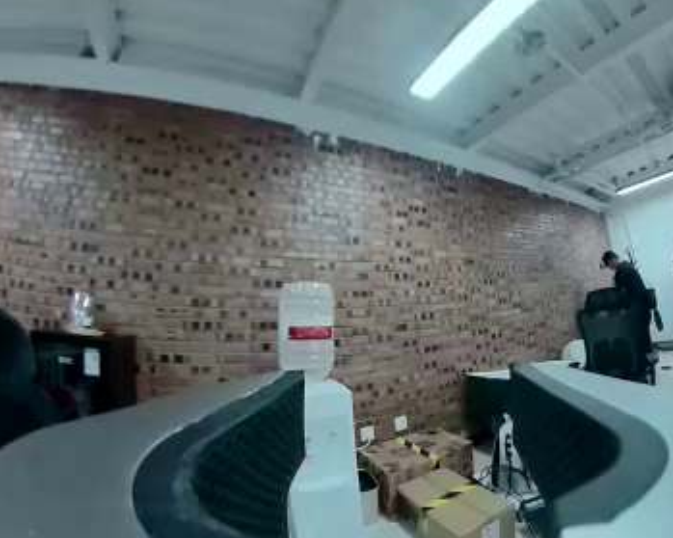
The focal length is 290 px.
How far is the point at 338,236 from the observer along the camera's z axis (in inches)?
77.21

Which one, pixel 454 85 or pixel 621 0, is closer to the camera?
pixel 621 0

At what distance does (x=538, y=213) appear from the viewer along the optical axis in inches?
111.61

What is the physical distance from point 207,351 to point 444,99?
100.83 inches

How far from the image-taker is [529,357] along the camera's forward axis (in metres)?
2.420

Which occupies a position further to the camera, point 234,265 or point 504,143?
point 504,143

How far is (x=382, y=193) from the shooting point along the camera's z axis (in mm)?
2128

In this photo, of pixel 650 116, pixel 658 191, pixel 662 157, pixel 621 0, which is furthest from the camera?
pixel 658 191

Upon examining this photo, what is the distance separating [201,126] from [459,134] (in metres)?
2.356

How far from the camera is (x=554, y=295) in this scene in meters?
2.705

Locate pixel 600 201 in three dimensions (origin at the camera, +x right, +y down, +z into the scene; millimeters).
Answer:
(4386, -1037, 3510)

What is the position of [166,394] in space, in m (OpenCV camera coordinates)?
(-0.928, 0.679, 1.512)

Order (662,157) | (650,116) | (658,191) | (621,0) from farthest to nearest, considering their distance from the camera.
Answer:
1. (658,191)
2. (662,157)
3. (650,116)
4. (621,0)

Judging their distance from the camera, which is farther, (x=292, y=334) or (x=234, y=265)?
(x=234, y=265)

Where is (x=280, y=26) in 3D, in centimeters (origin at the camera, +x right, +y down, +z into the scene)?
(-44.8, -152.6, 153.2)

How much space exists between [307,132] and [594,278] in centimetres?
423.1

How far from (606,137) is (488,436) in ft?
11.463

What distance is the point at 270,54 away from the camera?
1787mm

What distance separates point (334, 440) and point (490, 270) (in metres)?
1.990

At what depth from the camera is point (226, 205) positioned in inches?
68.80

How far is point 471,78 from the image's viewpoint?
183.0 cm

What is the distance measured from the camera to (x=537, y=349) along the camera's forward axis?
97.52 inches

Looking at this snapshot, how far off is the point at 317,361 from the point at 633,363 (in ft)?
7.493
